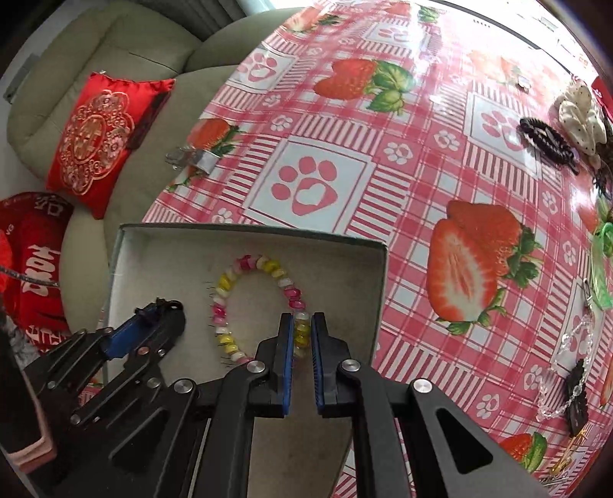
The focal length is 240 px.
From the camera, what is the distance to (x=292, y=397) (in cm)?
12.4

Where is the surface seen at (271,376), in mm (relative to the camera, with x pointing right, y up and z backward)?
(-10, -39, -73)

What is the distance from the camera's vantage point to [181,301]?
0.160m

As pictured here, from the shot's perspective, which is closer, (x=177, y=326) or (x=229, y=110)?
(x=177, y=326)

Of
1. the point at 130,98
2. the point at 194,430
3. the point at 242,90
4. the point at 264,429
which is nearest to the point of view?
the point at 194,430

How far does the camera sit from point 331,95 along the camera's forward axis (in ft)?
0.535

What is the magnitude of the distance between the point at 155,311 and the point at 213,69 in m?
0.539

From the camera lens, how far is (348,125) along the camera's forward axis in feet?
0.501

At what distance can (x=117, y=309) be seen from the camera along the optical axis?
0.538 ft

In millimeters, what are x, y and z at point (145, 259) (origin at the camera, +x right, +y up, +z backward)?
(-142, 1, -182)

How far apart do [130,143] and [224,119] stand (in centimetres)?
43.3

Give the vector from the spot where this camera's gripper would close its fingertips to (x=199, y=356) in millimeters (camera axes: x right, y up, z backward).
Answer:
(-73, -31, -18)

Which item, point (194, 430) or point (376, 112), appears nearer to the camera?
point (194, 430)

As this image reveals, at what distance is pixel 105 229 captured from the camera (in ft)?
1.385

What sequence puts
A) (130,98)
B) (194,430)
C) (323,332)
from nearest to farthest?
(194,430)
(323,332)
(130,98)

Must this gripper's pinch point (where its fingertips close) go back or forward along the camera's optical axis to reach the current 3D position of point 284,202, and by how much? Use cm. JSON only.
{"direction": "forward", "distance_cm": 2.7}

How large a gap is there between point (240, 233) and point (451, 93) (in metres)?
0.208

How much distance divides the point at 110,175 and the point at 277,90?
0.510m

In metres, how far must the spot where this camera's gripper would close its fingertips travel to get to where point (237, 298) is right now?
0.046

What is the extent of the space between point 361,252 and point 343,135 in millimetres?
97

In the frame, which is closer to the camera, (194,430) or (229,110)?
(194,430)

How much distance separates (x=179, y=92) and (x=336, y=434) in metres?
0.646

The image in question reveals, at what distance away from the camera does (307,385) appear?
12.3cm

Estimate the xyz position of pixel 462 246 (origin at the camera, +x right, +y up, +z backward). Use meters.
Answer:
(0.096, 0.009, -0.116)

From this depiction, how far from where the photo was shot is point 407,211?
0.428 ft

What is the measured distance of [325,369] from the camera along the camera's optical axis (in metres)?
0.075

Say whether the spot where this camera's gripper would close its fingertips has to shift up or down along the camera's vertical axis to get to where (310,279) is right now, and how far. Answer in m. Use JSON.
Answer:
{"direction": "up", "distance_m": 0.026}
